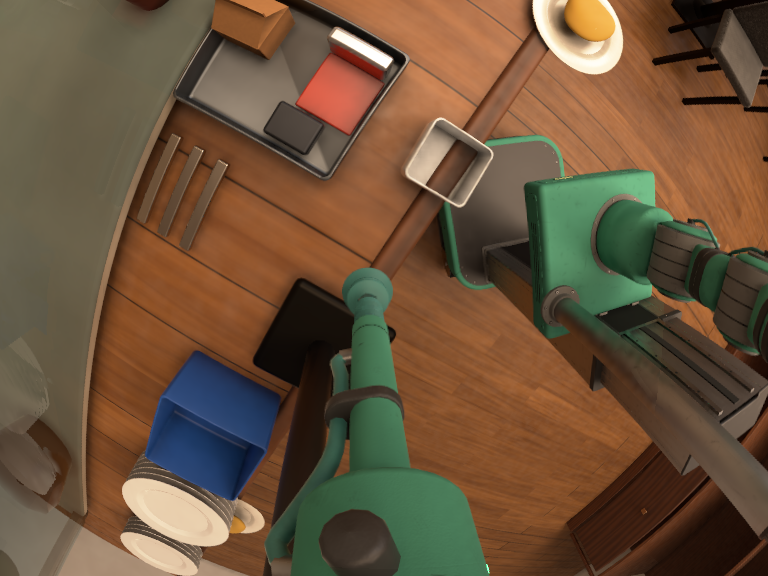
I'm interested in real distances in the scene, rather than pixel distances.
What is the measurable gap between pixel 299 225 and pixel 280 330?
0.163m

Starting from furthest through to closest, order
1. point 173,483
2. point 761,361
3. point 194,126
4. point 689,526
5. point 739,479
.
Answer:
point 761,361, point 689,526, point 173,483, point 194,126, point 739,479

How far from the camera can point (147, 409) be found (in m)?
0.605

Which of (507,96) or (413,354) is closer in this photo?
(507,96)

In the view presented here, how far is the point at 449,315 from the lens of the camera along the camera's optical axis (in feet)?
5.354

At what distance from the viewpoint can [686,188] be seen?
58.13 inches

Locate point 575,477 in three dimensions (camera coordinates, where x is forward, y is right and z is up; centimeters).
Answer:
(221.6, 147.9, -146.4)

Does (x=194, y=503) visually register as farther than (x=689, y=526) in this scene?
No

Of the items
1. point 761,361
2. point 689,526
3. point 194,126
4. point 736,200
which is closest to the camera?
point 194,126

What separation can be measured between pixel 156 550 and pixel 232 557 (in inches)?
95.31

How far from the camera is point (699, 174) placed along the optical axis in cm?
144.9

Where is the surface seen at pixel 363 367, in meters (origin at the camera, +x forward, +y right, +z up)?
(0.134, -0.008, -0.030)

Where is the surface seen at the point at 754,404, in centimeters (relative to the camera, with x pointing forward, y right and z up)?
(33.8, 61.3, -19.3)

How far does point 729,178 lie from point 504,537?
3256 millimetres

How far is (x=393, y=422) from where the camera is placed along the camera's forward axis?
0.105 m

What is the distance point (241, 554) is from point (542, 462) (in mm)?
2604

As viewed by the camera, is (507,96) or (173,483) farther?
(173,483)

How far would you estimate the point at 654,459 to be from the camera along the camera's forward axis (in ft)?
6.988

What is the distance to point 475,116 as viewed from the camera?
1.498 ft

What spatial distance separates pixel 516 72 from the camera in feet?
1.418

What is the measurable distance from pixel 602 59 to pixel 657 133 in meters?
1.506

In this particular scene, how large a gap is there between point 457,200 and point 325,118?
0.213 m

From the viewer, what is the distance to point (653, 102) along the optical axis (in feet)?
4.284
